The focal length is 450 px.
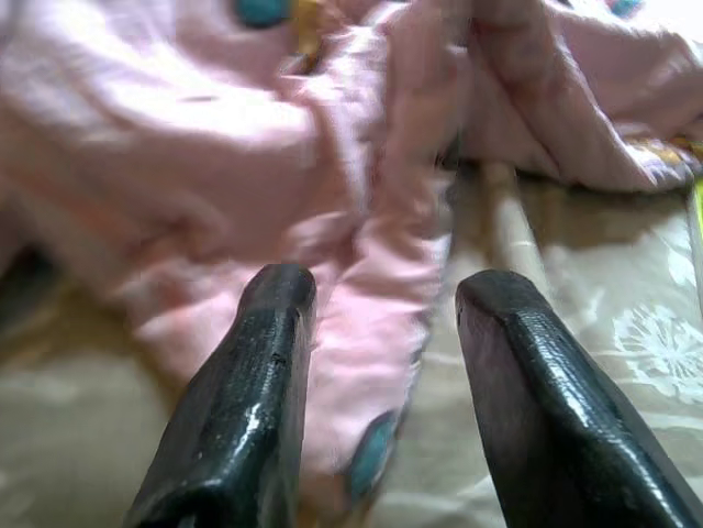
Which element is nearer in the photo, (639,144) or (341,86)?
(341,86)

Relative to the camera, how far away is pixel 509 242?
0.256 meters

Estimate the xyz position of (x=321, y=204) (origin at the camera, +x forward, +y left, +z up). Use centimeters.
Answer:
(22.1, 1.4, 3.0)

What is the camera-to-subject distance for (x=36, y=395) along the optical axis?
18.9 centimetres

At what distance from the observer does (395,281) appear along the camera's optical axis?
22.0 cm

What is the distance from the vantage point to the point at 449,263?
0.247 m

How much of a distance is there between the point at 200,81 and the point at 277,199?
79 mm

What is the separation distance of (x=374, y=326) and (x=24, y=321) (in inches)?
6.30

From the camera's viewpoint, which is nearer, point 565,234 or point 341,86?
point 341,86

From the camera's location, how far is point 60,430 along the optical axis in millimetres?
185

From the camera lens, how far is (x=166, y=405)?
7.46 inches

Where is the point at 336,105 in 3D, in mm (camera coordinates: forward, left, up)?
(232, 7, 84)

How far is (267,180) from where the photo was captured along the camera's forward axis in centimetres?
21.0

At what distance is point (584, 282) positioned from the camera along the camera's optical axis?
0.268 metres

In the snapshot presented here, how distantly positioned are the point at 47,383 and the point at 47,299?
3.9 cm

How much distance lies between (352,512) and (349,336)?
0.071m

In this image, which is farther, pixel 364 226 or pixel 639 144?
pixel 639 144
